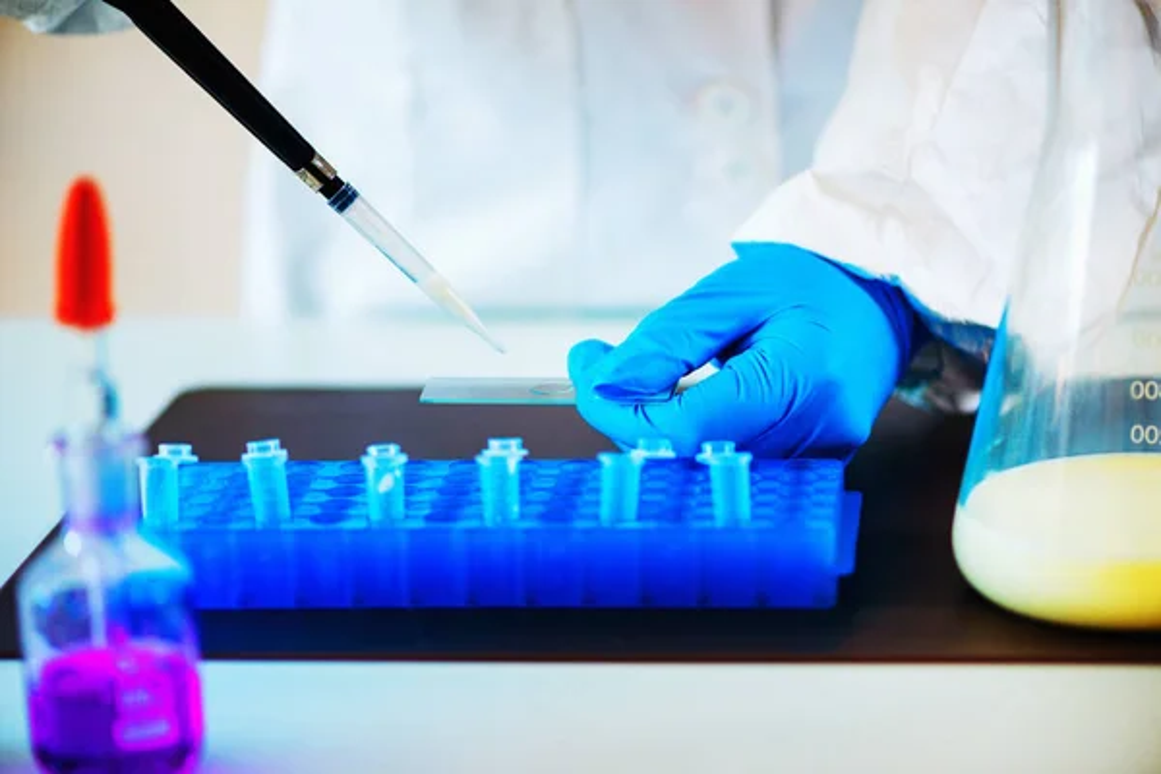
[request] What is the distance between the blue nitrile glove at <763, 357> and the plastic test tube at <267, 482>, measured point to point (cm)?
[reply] Approx. 18.0 centimeters.
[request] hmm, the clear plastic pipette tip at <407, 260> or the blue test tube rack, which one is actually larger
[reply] The blue test tube rack.
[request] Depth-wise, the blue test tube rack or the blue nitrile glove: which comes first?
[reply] The blue test tube rack.
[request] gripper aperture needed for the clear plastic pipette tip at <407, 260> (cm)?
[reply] Approx. 0.9 centimeters.
